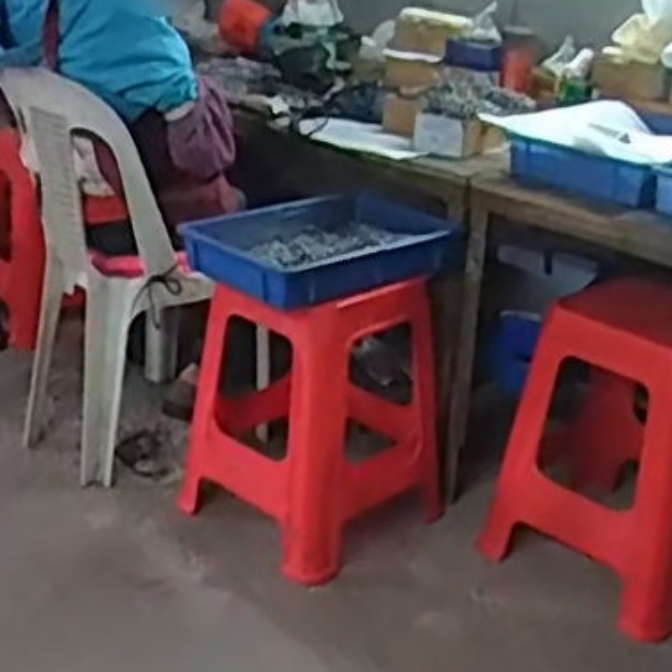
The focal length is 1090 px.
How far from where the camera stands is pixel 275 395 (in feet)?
6.893

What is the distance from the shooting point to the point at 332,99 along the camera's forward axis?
2124 millimetres

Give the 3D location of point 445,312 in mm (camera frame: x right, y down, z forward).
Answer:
(185, -40, 1848)

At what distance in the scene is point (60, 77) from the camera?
1.702 m

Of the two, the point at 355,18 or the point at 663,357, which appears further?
the point at 355,18

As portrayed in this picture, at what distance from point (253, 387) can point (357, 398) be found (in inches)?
10.89

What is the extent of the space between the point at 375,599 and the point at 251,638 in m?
0.228

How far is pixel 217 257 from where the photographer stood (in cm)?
169.1

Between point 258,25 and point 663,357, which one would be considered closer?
point 663,357

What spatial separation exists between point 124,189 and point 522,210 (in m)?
0.644

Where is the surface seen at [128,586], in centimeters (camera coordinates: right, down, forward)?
(-32.4, 39.1, 173.4)

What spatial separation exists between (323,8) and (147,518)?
4.024 ft

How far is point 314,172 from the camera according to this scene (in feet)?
6.495

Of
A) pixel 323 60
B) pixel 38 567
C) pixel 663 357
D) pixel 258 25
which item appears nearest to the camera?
pixel 663 357

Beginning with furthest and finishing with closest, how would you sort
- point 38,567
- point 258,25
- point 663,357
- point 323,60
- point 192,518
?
1. point 258,25
2. point 323,60
3. point 192,518
4. point 38,567
5. point 663,357

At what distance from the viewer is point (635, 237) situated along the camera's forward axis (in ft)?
5.446

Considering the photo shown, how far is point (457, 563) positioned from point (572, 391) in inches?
13.89

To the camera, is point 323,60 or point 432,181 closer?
point 432,181

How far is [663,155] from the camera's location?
65.37 inches

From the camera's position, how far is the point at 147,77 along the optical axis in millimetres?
1699

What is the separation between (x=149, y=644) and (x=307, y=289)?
56.8cm

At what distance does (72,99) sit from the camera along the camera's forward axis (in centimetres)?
172.2

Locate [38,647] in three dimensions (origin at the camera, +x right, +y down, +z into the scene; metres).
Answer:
(-0.416, 0.436, 1.561)
